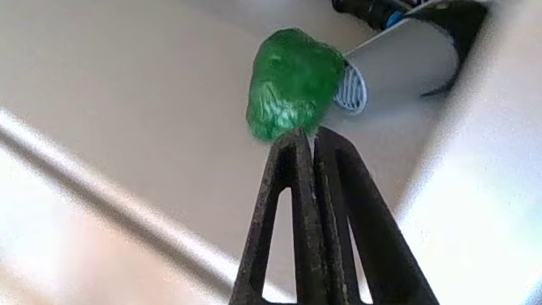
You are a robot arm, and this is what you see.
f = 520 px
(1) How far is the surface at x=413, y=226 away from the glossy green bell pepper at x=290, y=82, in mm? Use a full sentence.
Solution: The vector from the surface at x=413, y=226 to the glossy green bell pepper at x=290, y=82 has a length of 159 mm.
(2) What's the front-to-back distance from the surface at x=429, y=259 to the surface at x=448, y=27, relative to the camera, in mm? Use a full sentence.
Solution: With the surface at x=429, y=259 set to zero depth, the surface at x=448, y=27 sits at 199 mm.
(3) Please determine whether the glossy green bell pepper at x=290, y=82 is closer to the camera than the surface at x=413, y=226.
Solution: no
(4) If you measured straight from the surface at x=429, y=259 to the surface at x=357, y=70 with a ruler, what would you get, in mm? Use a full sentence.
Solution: The distance of the surface at x=429, y=259 from the surface at x=357, y=70 is about 197 mm.
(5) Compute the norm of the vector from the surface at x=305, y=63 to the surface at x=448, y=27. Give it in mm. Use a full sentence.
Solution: The vector from the surface at x=305, y=63 to the surface at x=448, y=27 has a length of 173 mm.
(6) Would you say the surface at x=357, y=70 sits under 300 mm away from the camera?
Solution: no
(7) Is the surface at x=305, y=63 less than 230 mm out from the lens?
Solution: no
